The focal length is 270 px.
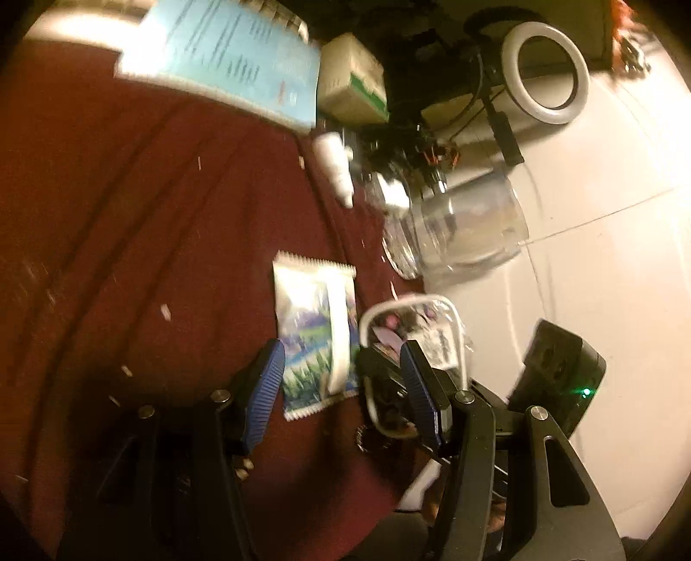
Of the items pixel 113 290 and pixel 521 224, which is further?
pixel 521 224

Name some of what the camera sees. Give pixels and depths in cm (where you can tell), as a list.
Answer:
- ring light (543,74)
- soft foil packet (315,337): 17.3 cm
- pouch (435,342)
- maroon cloth (129,216): 9.7 cm

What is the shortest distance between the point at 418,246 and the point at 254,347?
0.230 metres

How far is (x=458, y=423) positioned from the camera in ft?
0.231

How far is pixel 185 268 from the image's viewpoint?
11.9 cm

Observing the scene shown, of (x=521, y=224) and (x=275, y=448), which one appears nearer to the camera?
(x=275, y=448)

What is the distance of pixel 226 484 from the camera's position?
1.75 inches

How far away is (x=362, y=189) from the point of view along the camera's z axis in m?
0.277

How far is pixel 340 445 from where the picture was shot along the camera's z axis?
0.542ft

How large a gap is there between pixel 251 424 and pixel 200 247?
98 mm

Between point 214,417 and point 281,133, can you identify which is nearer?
point 214,417

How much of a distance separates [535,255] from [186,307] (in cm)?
38.4

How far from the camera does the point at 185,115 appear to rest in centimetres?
12.8

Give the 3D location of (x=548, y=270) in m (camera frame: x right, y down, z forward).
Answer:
(0.276, -0.017, 0.279)

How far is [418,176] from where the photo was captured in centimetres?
32.9

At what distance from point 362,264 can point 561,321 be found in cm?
28.0

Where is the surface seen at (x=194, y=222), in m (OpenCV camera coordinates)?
(-0.080, -0.033, 0.128)

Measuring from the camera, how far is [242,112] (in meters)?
0.170
